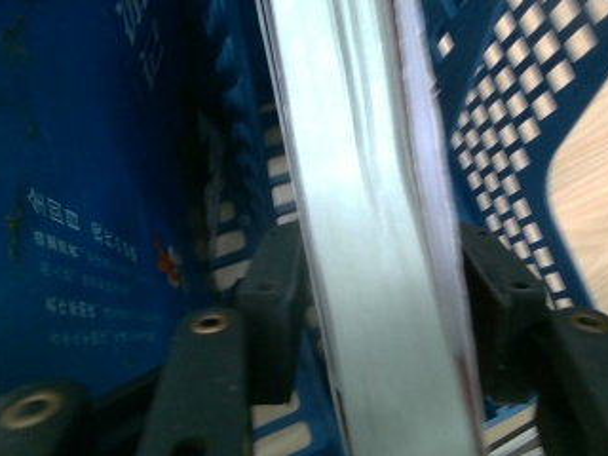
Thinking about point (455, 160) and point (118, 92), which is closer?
point (118, 92)

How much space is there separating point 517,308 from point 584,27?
184 mm

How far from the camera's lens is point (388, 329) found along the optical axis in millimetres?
69

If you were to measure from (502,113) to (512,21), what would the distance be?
0.177 feet

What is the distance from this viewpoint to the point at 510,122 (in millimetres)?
250

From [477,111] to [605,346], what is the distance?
0.822 ft

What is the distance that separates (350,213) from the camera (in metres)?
0.071

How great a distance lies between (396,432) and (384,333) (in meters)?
0.017

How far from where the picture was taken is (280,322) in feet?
0.240

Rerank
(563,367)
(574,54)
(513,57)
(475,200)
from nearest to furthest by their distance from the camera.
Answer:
(563,367) → (574,54) → (513,57) → (475,200)

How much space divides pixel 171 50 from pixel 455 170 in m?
0.223

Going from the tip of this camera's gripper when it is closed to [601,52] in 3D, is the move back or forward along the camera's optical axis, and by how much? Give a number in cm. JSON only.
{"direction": "forward", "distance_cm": 6.4}

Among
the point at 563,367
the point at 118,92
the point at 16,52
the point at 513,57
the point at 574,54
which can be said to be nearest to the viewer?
the point at 563,367

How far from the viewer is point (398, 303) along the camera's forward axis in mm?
70

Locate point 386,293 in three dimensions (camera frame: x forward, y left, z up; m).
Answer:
(0.070, -0.014, -0.011)

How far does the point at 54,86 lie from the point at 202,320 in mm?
66

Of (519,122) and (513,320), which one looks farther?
(519,122)

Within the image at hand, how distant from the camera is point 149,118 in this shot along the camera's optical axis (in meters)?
0.170

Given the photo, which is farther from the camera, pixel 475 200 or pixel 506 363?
pixel 475 200

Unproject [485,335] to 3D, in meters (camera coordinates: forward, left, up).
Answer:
(0.075, -0.034, -0.020)

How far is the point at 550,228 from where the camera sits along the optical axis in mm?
247

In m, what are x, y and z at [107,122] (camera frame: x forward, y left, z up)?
(0.125, 0.057, 0.031)

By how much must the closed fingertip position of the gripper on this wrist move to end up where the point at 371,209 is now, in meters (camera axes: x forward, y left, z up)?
(-0.042, 0.007, 0.011)

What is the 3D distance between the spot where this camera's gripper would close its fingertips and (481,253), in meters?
0.035

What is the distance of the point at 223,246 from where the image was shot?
303 millimetres

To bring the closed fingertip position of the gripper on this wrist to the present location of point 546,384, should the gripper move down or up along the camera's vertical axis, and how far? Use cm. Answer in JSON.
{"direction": "down", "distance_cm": 1.9}

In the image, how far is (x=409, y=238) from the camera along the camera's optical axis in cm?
7.0
